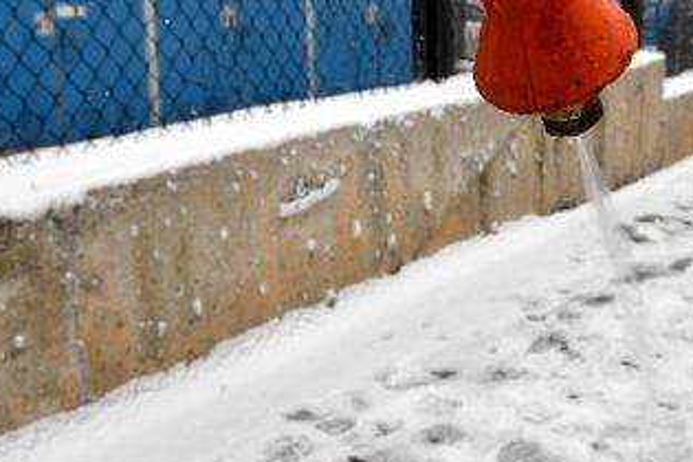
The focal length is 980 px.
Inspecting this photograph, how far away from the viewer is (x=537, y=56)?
1.19m

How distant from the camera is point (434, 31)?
3.97 meters

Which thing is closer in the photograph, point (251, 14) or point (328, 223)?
point (328, 223)

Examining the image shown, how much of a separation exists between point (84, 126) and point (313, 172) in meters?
2.11

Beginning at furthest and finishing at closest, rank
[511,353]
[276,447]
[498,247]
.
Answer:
1. [498,247]
2. [511,353]
3. [276,447]

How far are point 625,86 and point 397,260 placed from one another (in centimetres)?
228

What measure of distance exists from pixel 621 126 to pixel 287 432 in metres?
3.33

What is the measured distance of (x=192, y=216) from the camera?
2.79m

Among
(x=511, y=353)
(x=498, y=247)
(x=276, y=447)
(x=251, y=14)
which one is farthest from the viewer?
(x=251, y=14)

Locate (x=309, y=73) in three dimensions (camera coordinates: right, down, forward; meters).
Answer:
(-0.18, -0.82, 5.20)

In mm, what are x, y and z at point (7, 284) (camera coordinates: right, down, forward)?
(-750, 121, 2359)

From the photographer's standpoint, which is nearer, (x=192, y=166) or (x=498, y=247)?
(x=192, y=166)

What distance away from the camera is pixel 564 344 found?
3017 millimetres

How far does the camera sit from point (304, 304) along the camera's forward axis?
127 inches

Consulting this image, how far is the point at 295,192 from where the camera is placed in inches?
122

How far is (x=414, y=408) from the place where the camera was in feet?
8.52

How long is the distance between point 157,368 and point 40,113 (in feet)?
7.85

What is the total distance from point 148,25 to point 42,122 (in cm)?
73

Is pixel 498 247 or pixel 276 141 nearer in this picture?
pixel 276 141

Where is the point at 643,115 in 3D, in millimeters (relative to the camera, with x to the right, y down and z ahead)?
(1704, -666, 5462)

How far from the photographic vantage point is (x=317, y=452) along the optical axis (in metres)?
2.38

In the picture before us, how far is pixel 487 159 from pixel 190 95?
70.7 inches

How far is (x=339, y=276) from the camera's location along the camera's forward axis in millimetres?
3345
